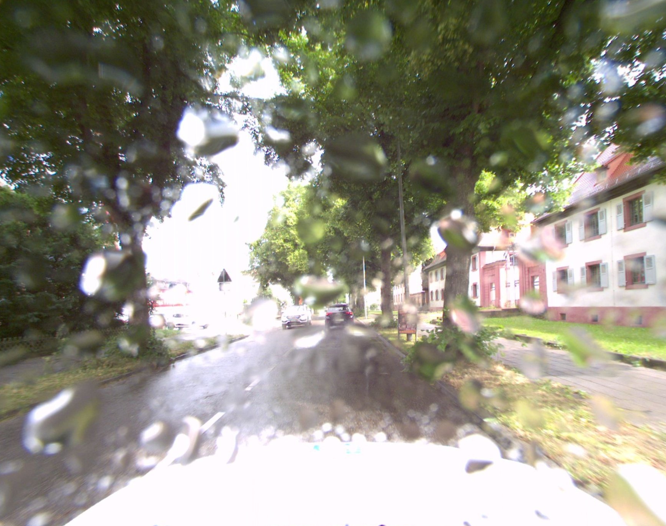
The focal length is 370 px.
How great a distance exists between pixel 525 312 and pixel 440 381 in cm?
2298

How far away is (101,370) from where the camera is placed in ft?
28.2

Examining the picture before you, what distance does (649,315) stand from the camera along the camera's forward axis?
57.3 feet

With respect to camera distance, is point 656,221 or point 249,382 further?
point 656,221

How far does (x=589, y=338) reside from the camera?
37.7 ft

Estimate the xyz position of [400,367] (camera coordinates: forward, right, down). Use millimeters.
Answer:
(8573, 1620, 2454)

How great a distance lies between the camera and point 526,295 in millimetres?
29819

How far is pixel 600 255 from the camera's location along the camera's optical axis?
21.1 m

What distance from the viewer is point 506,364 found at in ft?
24.4

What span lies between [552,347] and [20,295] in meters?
18.0

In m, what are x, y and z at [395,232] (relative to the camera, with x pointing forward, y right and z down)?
(20.41, 3.45, -1.57)

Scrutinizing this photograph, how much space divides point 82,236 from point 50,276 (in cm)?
245

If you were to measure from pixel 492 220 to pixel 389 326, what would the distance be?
7.28 meters

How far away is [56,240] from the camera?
53.9 feet

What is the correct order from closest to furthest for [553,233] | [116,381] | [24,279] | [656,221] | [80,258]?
1. [116,381]
2. [24,279]
3. [80,258]
4. [656,221]
5. [553,233]

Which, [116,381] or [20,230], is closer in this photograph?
[116,381]

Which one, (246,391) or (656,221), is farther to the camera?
(656,221)

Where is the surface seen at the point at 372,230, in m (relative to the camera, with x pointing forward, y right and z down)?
(19.13, 2.06, -1.58)

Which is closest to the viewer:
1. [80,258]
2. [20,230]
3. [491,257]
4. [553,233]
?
[20,230]

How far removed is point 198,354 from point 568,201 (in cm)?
1260

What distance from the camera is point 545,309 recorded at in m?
26.2

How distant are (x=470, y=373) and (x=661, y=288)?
1651cm

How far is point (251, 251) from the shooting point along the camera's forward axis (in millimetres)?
48865
